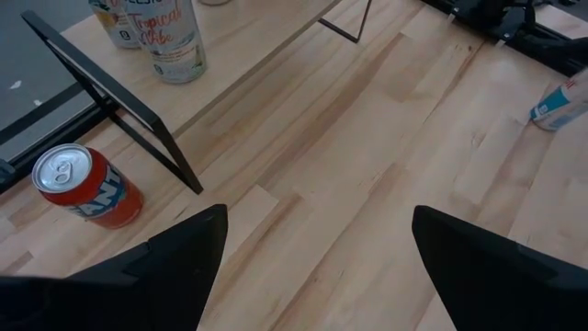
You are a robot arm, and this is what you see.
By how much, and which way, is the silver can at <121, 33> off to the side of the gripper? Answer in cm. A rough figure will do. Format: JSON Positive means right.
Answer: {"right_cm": -19}
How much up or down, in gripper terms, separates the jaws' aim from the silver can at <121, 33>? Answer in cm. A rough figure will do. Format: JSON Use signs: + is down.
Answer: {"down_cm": -8}
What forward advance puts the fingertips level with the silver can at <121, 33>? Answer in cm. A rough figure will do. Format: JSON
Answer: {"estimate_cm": 24}
